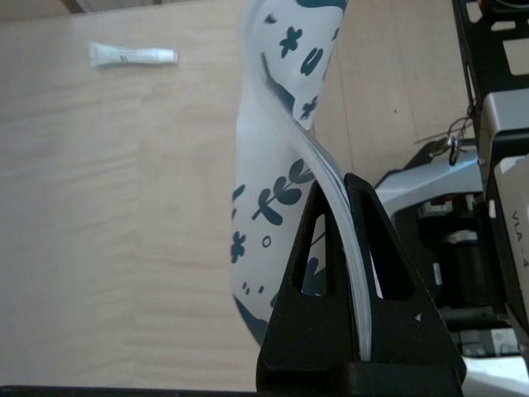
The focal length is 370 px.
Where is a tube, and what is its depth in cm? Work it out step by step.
Location: (105, 54)
Edge pixels: (89, 54), (177, 54)
Span in pixels = 177 − 89 = 88 px
Real span ≈ 7.1 cm
Distance = focal length × real span / span in pixels = 370 × 7.1 / 88 = 29.9 cm
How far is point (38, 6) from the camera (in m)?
0.31
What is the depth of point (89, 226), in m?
0.25
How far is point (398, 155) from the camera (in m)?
1.08
